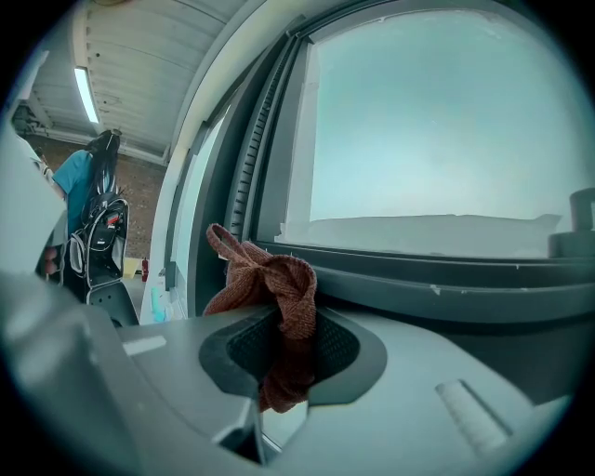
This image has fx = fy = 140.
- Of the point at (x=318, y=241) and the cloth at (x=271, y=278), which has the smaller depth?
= cloth at (x=271, y=278)
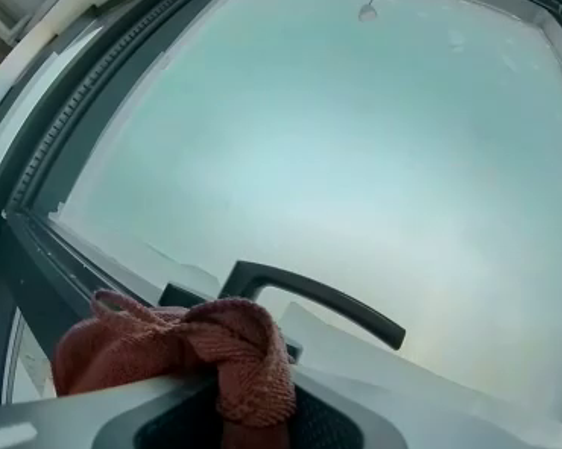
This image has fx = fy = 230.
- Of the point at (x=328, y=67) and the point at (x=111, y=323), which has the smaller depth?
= point at (x=111, y=323)
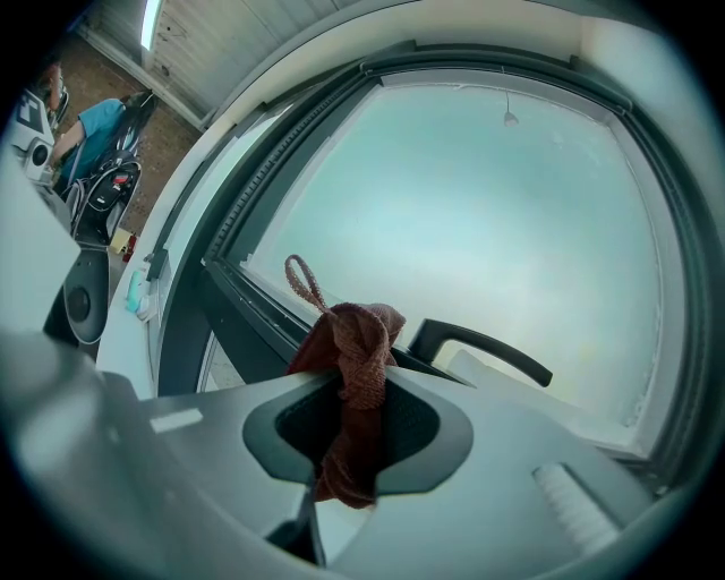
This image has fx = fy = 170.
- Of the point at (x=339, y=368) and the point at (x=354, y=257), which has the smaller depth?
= point at (x=339, y=368)
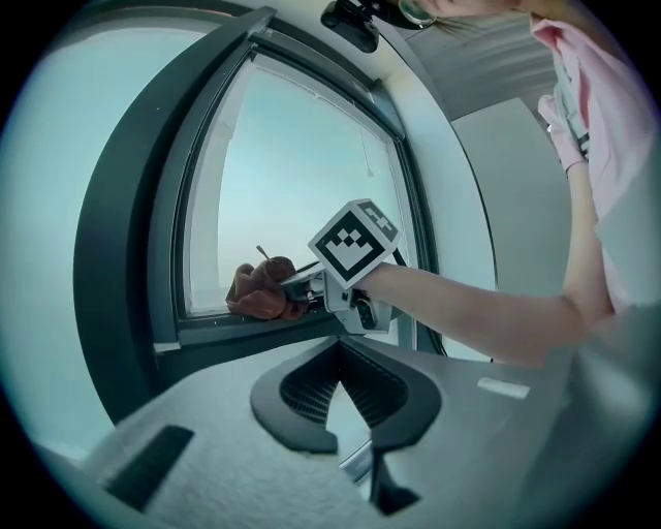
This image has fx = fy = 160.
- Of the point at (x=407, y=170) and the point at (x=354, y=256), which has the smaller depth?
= point at (x=354, y=256)
